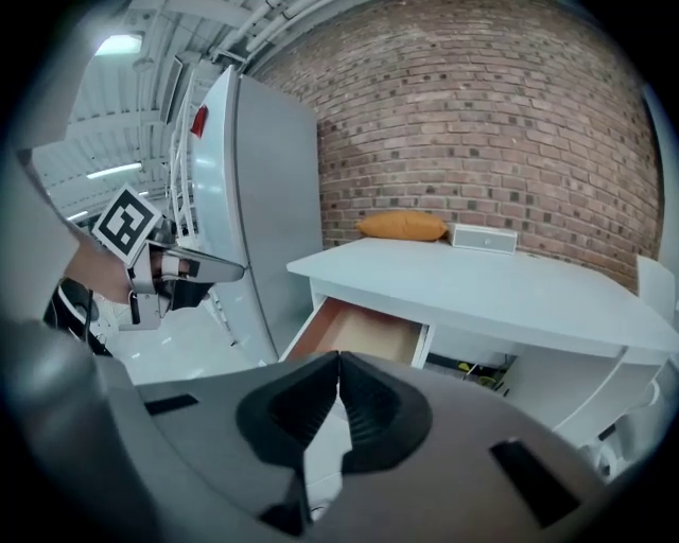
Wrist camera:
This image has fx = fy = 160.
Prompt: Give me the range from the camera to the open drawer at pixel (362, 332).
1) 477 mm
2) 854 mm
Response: 1

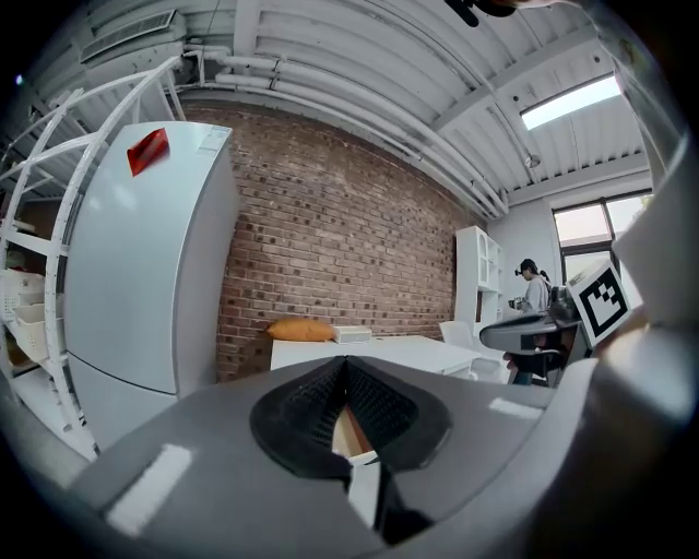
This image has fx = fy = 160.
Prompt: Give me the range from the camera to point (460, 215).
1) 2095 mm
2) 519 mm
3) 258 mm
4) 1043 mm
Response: 1

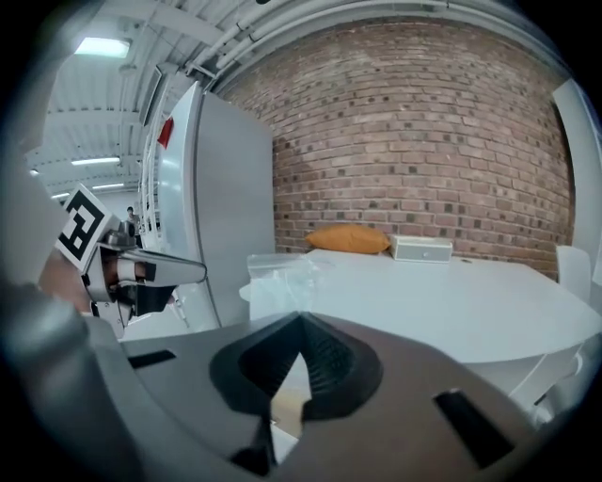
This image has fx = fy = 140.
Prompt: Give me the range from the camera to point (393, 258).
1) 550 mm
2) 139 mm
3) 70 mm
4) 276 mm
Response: 1

